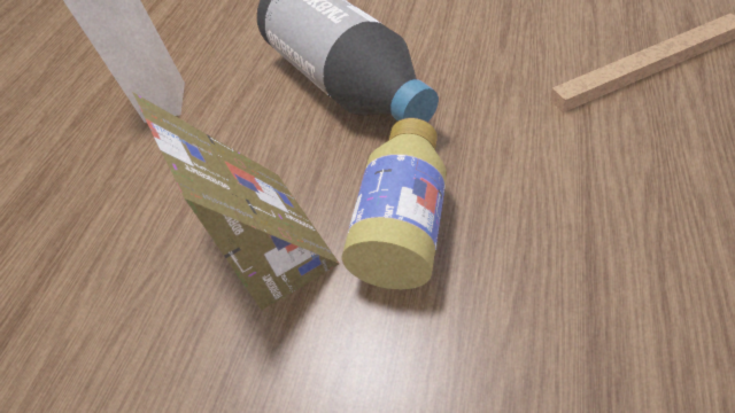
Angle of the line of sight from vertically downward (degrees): 39
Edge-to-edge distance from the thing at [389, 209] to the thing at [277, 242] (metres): 0.016
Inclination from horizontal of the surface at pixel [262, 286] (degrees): 90
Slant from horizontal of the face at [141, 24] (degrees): 90
